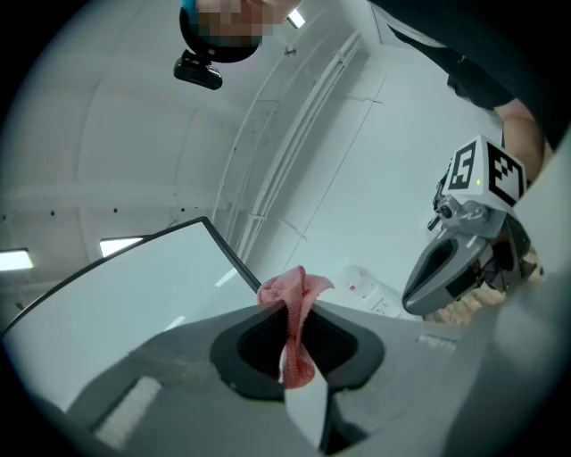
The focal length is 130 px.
**Question:** If I'm looking through this camera, how far away is the surface at <405, 158>?
**Answer:** 1.29 m

**Question:** please estimate depth for the surface at <303, 117>
**Answer:** 1.52 m

**Question:** distance the surface at <409, 245> and the surface at <383, 278>
**Answer:** 0.55 m

**Question:** Now find how far the surface at <395, 124> is from the surface at <242, 212>.
**Answer:** 3.07 m

